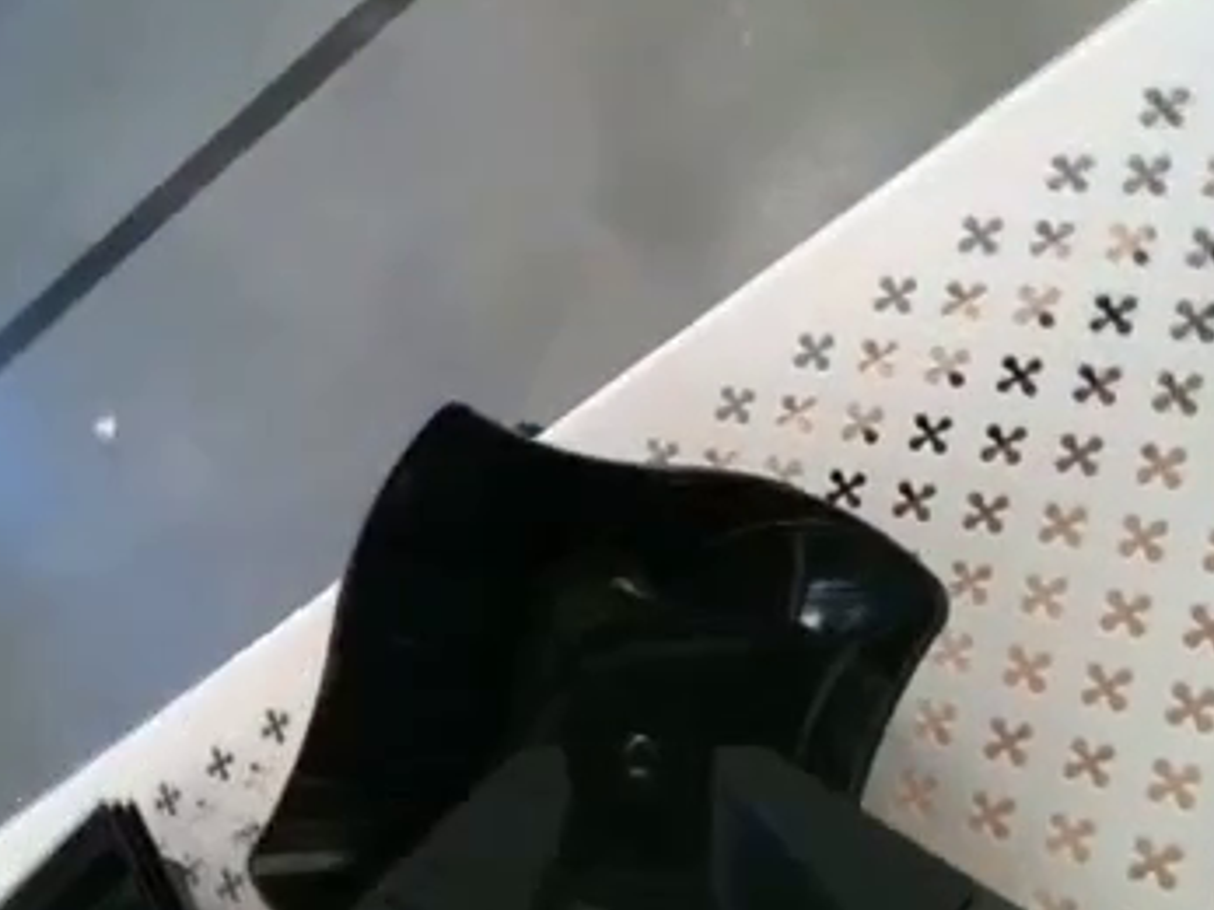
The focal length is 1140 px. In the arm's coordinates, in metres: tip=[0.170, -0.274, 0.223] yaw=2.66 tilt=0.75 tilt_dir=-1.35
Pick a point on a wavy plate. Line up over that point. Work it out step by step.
Wavy plate: pixel (610, 719)
Going straight down, the gripper lands at: (877, 795)
Error right in the picture: about -0.031 m
Error up in the picture: about 0.011 m
Picture right, in the arm's axes = (cos(yaw), sin(yaw)) = (cos(2.66), sin(2.66)) = (-0.886, 0.463)
Picture up, in the arm's axes = (-sin(yaw), cos(yaw)) = (-0.463, -0.886)
Move = error right * picture right + error up * picture up = -0.031 * (-0.886, 0.463) + 0.011 * (-0.463, -0.886) = (0.022, -0.024) m
Goal = tip + move = (0.170, -0.274) + (0.022, -0.024) = (0.192, -0.298) m
Length of the move = sqrt(0.022^2 + (-0.024)^2) = 0.033 m
Lined up before the move (within 0.02 m)? 0.033 >= 0.02, so no
